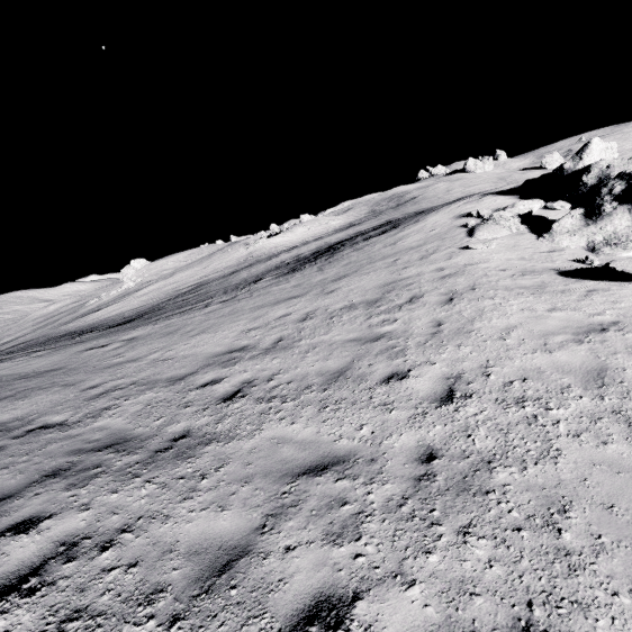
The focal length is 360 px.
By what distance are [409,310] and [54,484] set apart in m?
8.04

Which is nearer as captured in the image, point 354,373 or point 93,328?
point 354,373

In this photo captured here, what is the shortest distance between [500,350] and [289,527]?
487 centimetres

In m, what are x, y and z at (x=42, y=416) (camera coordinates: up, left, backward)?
(-2.42, 6.56, -8.33)

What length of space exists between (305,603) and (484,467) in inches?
100

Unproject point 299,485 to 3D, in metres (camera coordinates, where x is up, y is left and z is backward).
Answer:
(-2.14, 0.21, -4.43)

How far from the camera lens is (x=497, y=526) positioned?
343cm

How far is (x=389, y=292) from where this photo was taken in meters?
11.0

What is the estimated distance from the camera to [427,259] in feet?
43.9

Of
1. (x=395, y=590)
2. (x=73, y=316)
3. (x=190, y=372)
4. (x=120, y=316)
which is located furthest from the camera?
(x=73, y=316)

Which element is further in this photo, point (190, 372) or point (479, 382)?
point (190, 372)

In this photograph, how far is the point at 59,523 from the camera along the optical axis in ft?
14.3

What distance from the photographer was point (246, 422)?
6.20 m

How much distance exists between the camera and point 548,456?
4270 mm

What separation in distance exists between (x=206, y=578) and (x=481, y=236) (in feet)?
46.3

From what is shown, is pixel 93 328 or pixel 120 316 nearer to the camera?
pixel 93 328

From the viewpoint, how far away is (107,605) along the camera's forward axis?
3.20 meters

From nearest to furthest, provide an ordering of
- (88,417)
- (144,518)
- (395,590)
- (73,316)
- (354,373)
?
(395,590) → (144,518) → (354,373) → (88,417) → (73,316)

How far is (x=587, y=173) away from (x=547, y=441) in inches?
619

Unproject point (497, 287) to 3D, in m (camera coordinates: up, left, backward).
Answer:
(0.72, -4.66, -9.44)

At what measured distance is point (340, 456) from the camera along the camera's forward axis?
4893mm

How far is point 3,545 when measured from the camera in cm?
409

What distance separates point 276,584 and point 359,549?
84 centimetres
